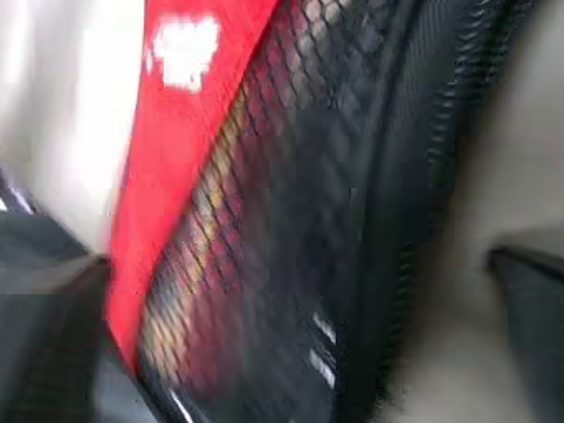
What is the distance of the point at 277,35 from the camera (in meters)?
0.126

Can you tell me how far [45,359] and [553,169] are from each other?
0.075 meters

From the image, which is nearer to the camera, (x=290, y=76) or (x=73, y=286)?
(x=73, y=286)

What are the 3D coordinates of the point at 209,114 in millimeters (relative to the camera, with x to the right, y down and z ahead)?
(-16, -21, 141)

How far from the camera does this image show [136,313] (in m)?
0.154

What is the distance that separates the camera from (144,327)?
151 mm

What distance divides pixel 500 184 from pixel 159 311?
0.082 metres

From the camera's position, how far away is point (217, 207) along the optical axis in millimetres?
131

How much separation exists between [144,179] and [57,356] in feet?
0.284

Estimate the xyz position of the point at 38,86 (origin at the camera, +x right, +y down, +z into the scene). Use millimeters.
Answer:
(-107, -55, 279)

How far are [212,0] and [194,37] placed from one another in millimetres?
11

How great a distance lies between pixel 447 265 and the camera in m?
0.104

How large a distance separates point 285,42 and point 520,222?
54 mm

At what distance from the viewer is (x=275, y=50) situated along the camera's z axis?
0.126 metres

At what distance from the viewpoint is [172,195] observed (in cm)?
14.5

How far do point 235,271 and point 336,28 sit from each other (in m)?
0.049

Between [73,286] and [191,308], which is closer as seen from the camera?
[73,286]

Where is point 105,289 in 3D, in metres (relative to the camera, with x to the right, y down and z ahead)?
(-0.026, 0.012, 0.096)

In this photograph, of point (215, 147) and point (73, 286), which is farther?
point (215, 147)

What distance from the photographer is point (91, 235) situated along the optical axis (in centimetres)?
22.0

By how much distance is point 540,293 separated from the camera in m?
0.087
